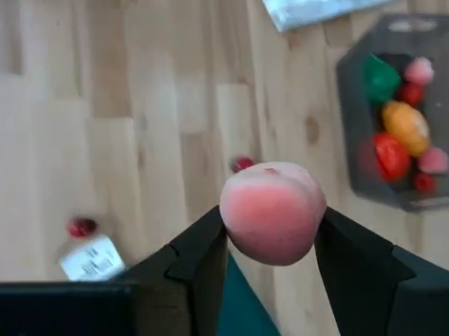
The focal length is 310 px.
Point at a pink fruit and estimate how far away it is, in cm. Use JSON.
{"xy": [271, 195], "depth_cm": 8.4}
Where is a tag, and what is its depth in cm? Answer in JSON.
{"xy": [92, 263], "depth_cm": 29.3}
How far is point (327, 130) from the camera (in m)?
0.366
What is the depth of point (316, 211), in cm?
8.8
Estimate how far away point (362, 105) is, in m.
0.324
